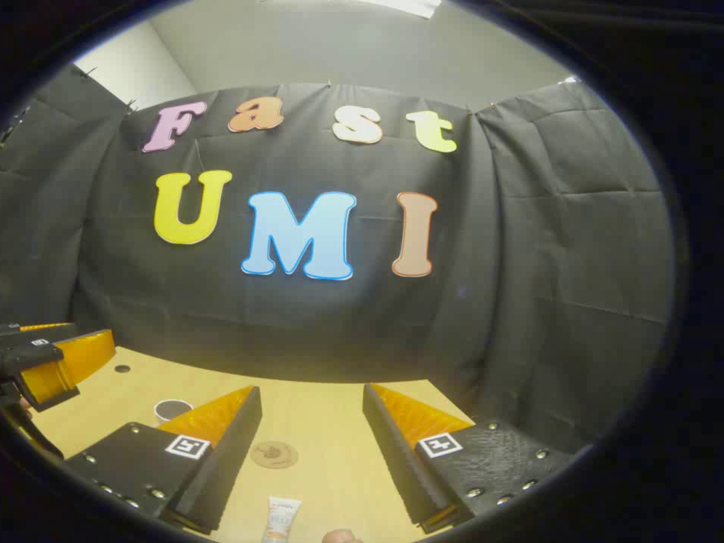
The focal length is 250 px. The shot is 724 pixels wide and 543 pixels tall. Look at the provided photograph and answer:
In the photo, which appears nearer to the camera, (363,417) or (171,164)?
(363,417)

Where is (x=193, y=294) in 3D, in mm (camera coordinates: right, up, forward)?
(-555, -86, 662)

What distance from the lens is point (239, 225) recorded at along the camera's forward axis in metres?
0.702

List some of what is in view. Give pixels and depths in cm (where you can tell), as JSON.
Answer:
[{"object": "cup", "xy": [173, 409], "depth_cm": 24.8}, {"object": "coaster", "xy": [274, 453], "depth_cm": 31.2}, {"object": "toothpaste tube", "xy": [280, 519]}]

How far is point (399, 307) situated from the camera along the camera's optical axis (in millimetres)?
766

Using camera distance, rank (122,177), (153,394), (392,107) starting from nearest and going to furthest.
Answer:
(153,394) < (122,177) < (392,107)

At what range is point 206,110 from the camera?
26.21 inches

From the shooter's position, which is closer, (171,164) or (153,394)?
(153,394)

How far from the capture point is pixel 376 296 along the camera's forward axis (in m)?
0.750

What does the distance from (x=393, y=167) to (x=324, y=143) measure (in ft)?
0.861

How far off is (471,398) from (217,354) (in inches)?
38.24

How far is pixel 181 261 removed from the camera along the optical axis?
0.650 metres

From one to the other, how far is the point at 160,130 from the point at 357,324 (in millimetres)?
1213

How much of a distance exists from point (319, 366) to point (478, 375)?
606mm

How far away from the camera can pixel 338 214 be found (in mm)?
737

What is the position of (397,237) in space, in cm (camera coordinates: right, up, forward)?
(11.7, 12.3, 76.4)

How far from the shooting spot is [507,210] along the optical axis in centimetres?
78.5

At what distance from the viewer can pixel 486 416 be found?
0.641 meters
